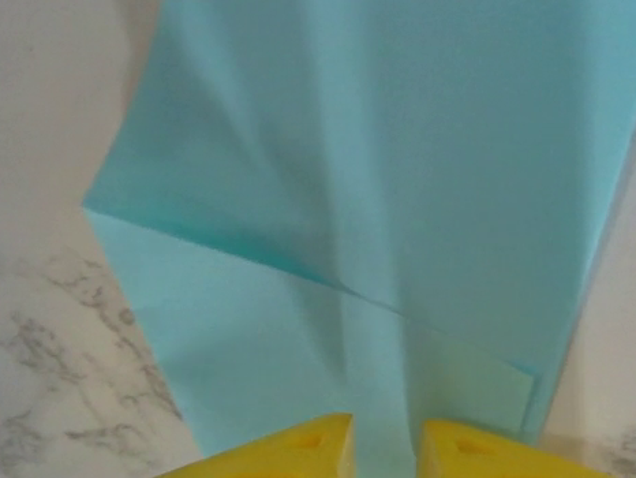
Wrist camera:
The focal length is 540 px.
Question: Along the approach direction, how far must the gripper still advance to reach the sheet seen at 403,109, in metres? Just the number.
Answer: 0.023

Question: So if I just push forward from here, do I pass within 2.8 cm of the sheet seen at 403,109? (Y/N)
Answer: N

